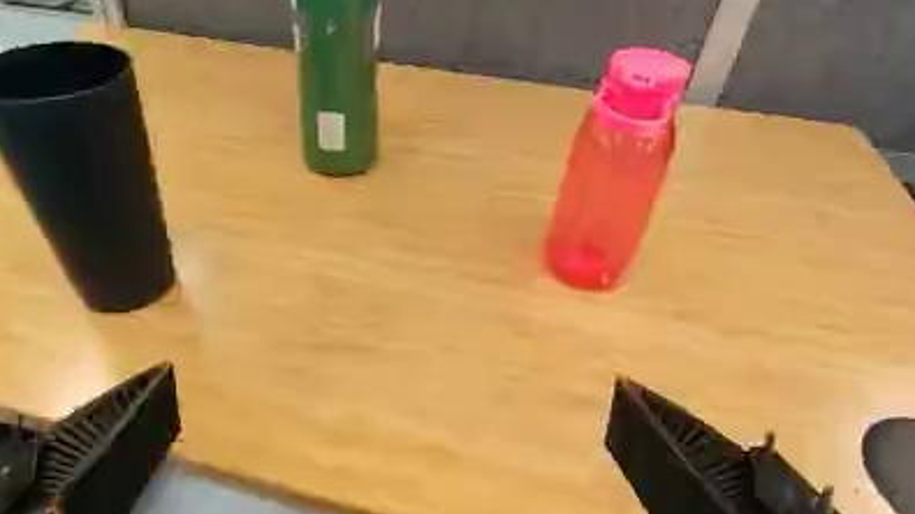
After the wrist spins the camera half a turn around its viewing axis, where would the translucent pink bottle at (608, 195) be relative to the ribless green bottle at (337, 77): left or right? left
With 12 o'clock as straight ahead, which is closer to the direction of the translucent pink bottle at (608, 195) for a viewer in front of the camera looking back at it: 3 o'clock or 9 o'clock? 9 o'clock
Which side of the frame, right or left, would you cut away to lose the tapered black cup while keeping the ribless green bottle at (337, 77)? left
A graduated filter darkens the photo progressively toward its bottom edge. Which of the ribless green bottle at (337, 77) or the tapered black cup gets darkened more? the tapered black cup
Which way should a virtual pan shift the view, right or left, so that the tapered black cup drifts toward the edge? right
